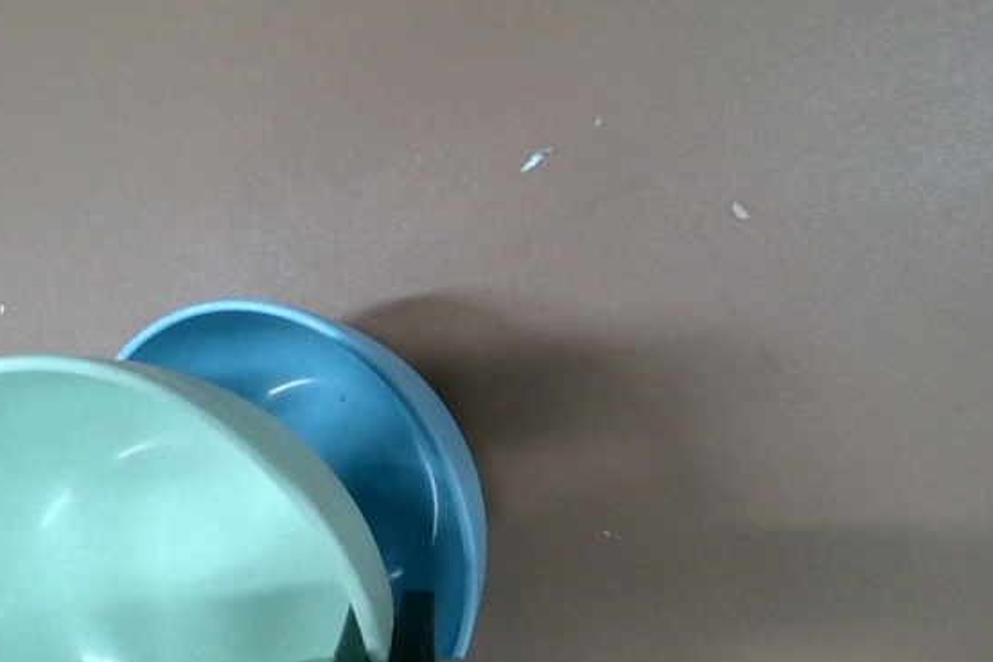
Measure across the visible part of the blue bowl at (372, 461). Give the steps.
True size: about 9.9 cm
Edge pixels: (201, 304), (485, 567)
Apparent size = sqrt((485 - 201)^2 + (567 - 304)^2) = 387 px
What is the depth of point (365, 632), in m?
0.13
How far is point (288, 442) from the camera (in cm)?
13.9
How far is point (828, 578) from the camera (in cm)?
18.9
